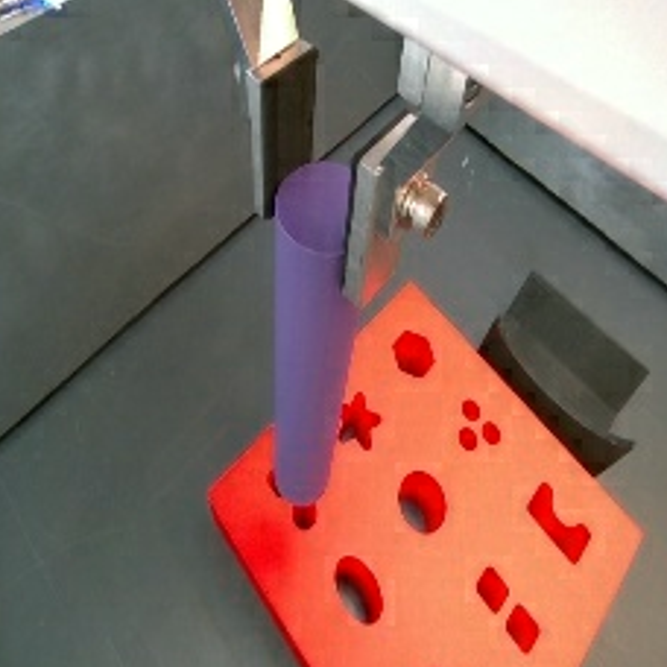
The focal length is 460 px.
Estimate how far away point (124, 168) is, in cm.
41.7
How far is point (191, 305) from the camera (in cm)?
44.9
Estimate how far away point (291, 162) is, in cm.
15.9
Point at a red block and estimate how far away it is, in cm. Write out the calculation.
Location: (554, 577)
Edges: (301, 658), (549, 430)
Size in the image = √((549 − 301)² + (658 − 430)²) = 337 px
Real size ≈ 23.3 cm
Depth = focal length × real size / size in the image = 460 × 23.3 / 337 = 31.8 cm
